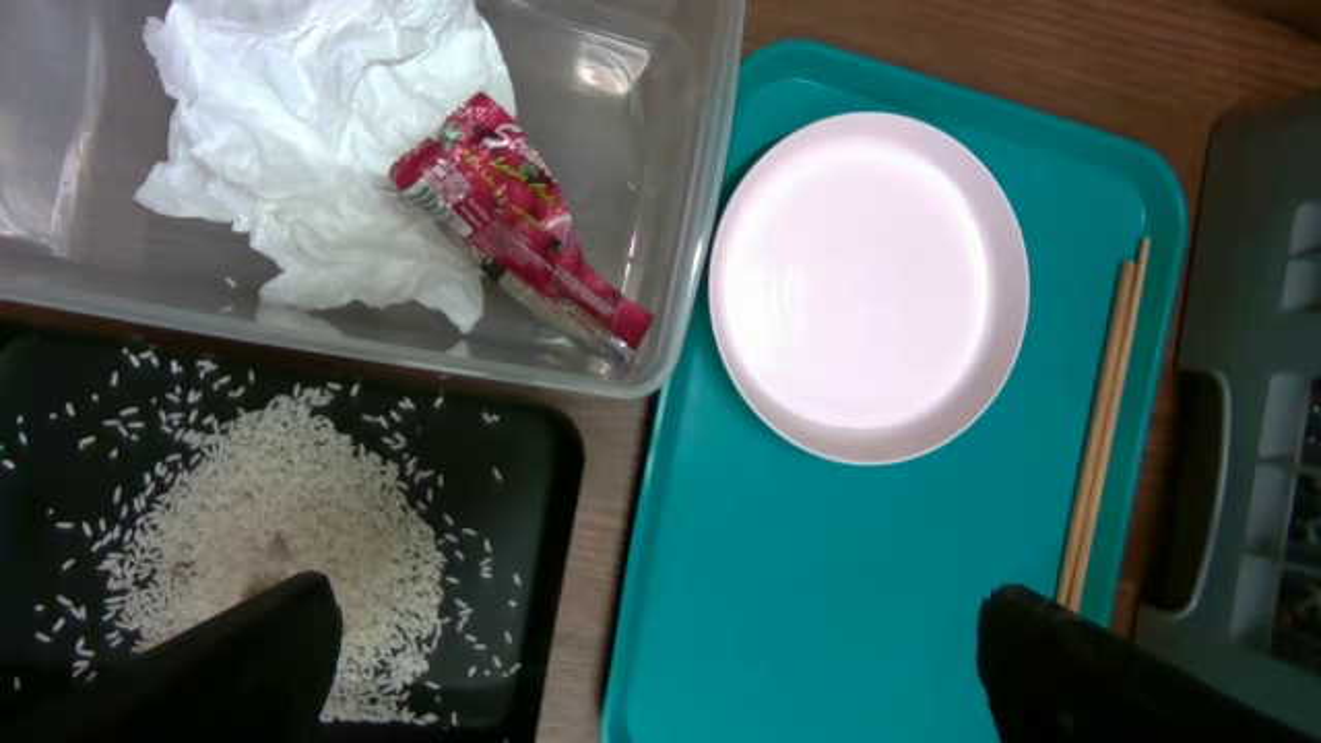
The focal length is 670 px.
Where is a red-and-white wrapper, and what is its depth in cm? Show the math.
Location: (475, 176)
Edge pixels: (494, 279), (567, 206)
Size in the image = √((567 − 494)² + (279 − 206)²) = 103 px
Physical size ≈ 4.5 cm
Depth = focal length × physical size / size in the image = 670 × 4.5 / 103 = 29.3 cm
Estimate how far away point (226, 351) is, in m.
0.310
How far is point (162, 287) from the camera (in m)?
0.302
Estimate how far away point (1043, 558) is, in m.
0.413
